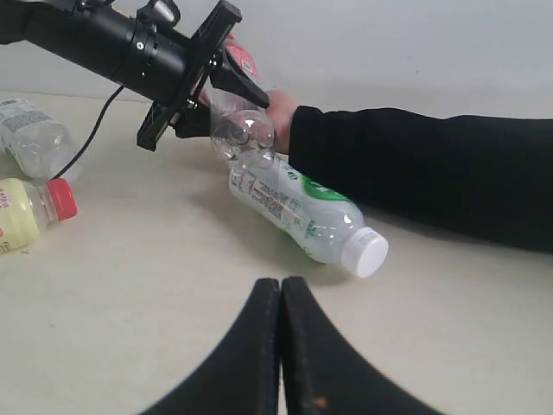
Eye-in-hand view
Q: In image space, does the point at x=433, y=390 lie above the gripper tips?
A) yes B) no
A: B)
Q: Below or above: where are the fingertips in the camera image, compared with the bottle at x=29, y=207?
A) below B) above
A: A)
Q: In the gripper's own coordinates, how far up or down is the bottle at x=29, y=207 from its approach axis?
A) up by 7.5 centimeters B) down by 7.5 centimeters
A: B)
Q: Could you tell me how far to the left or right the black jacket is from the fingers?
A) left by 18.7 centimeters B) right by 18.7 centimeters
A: B)
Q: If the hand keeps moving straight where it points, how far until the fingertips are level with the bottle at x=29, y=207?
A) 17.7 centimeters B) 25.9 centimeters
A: B)
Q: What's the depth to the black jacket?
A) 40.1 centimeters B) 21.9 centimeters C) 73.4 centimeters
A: A)
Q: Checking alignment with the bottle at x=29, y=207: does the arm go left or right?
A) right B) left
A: B)
